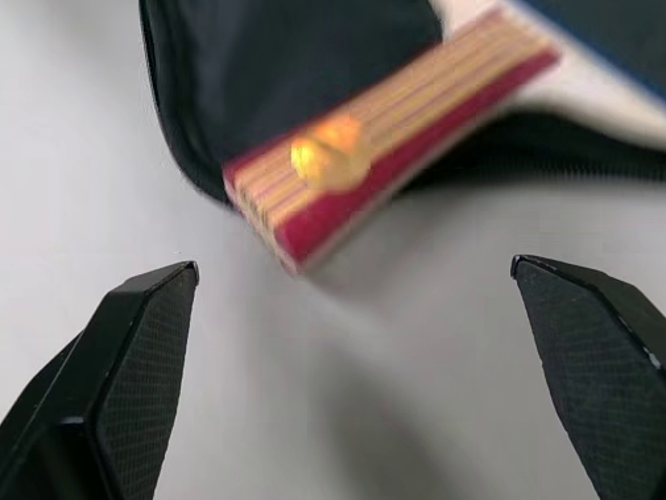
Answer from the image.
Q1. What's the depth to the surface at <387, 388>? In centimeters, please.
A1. Close to 14.5cm.

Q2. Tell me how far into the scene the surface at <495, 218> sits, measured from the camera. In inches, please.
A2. Its depth is about 6.5in.

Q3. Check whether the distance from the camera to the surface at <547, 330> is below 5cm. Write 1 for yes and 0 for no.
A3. 0

